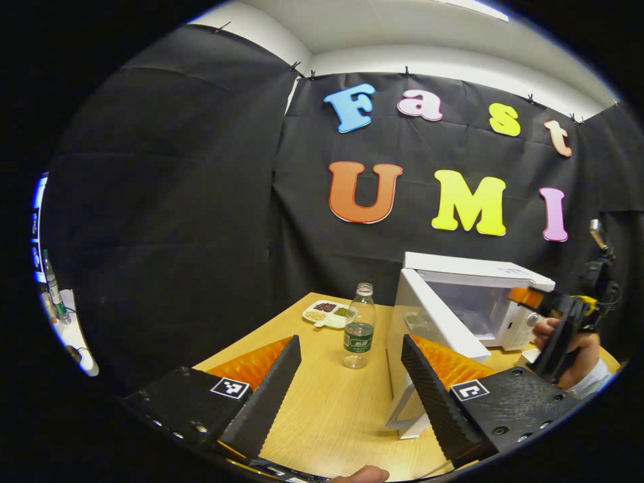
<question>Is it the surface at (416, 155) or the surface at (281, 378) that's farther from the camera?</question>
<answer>surface at (416, 155)</answer>
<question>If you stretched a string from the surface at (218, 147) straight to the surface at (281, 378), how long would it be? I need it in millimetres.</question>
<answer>805</answer>
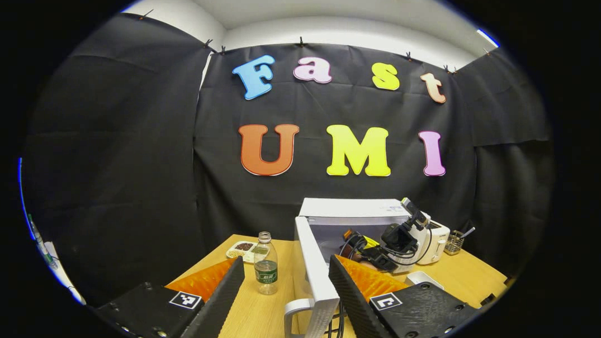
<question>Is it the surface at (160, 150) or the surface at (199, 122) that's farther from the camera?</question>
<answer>surface at (199, 122)</answer>
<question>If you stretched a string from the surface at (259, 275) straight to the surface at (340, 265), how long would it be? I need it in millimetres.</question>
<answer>334</answer>
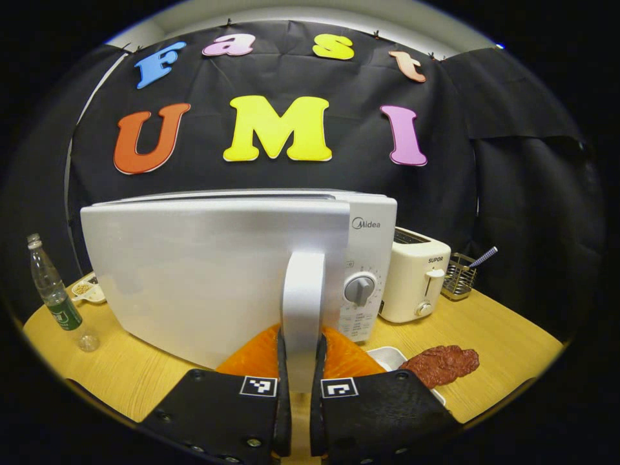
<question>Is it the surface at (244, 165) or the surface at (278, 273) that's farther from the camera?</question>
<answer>surface at (244, 165)</answer>
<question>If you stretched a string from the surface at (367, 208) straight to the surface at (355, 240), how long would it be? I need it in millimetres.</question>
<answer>38</answer>
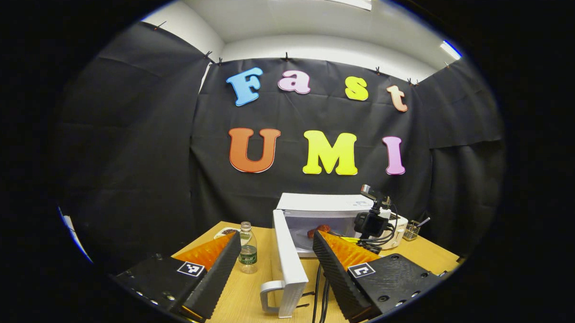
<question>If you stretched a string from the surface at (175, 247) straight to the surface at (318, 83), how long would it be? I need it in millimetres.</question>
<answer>1517</answer>
